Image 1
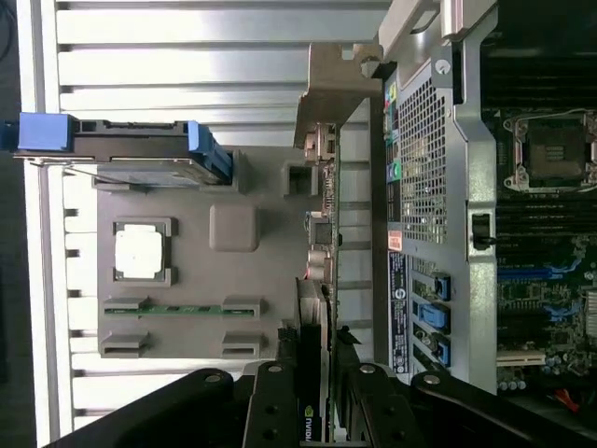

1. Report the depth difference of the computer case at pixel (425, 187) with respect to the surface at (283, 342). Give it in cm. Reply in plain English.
The camera's distance to the computer case at pixel (425, 187) is greater than its distance to the surface at (283, 342) by 12.7 centimeters.
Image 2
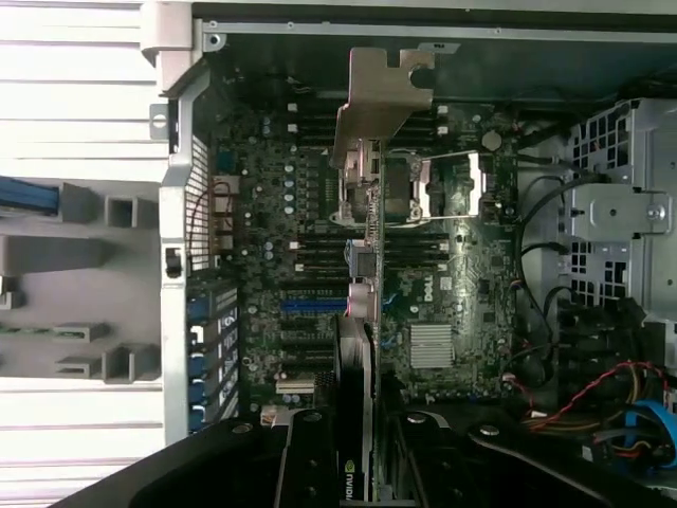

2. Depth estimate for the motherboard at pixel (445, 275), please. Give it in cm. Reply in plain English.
The motherboard at pixel (445, 275) sits 42.7 centimeters from the camera.
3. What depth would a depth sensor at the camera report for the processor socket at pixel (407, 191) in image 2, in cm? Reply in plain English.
Measured from the camera, the processor socket at pixel (407, 191) in image 2 is 42.1 centimeters away.
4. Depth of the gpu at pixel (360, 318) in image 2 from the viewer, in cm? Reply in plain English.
As far as I can tell, the gpu at pixel (360, 318) in image 2 is 16.0 centimeters from the camera.
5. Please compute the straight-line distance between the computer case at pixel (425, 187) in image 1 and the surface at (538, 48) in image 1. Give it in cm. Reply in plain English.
The distance of the computer case at pixel (425, 187) in image 1 from the surface at (538, 48) in image 1 is about 20.7 centimeters.
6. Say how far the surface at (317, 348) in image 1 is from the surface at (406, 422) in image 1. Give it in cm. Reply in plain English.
The distance of the surface at (317, 348) in image 1 from the surface at (406, 422) in image 1 is about 5.9 centimeters.
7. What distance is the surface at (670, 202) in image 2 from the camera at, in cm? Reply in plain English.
The camera sees the surface at (670, 202) in image 2 at a depth of 35.7 centimeters.
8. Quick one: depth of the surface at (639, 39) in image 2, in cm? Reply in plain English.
The range from the camera to the surface at (639, 39) in image 2 is 28.0 centimeters.
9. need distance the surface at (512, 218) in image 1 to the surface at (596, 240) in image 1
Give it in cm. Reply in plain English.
Going straight from the surface at (512, 218) in image 1 to the surface at (596, 240) in image 1 covers 8.9 centimeters.
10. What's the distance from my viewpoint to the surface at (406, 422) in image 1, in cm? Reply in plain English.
As far as I can tell, the surface at (406, 422) in image 1 is 7.9 centimeters from the camera.
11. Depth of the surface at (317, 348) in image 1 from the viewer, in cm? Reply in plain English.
The surface at (317, 348) in image 1 has a depth from the camera of 13.5 centimeters.
